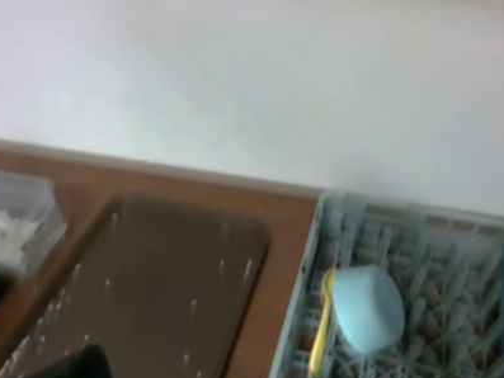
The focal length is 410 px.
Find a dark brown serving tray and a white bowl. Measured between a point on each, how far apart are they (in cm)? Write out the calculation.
Dark brown serving tray: at (149, 299), depth ≈ 61.9 cm
White bowl: at (368, 306), depth ≈ 49.3 cm
Difference across the image ≈ 31.1 cm
Depth difference = 61.9 − 49.3 = 12.6 cm
Total distance = √(difference across the image² + depth difference²) = √(31.1² + 12.6²) = 33.6 cm
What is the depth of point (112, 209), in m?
0.731
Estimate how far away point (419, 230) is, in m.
0.657
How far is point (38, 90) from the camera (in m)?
0.725
